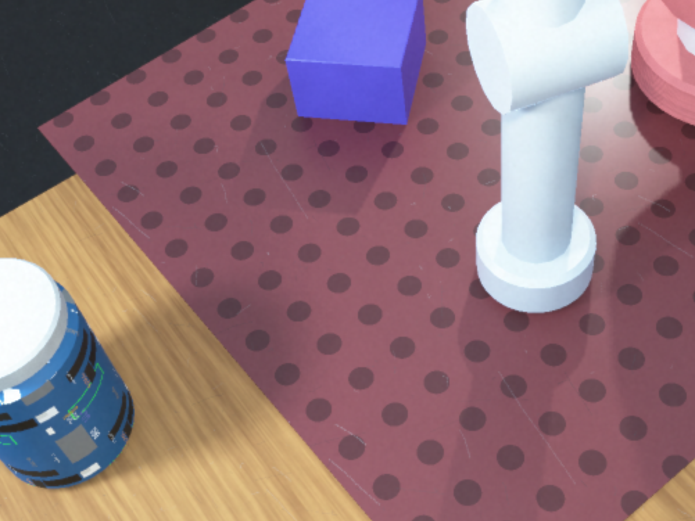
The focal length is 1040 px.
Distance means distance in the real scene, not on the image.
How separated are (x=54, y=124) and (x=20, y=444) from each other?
309mm

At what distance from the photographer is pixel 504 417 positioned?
605 mm

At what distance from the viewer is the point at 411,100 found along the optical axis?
2.476ft

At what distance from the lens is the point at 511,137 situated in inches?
21.46

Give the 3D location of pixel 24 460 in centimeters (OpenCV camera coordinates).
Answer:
(-17.8, 11.1, 57.8)

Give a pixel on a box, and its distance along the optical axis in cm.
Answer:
[358,50], 71.5 cm

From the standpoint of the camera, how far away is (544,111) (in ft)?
1.694

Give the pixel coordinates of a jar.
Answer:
[25, 372]

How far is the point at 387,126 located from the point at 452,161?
0.058 meters

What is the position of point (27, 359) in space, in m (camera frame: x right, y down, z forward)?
(-0.158, 0.049, 0.517)

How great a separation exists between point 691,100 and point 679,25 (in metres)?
0.057

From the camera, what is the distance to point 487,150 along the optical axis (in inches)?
28.55

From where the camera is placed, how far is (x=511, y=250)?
62.5 centimetres

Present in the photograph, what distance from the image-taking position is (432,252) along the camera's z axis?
68.0 cm

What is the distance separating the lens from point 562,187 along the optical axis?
570 millimetres
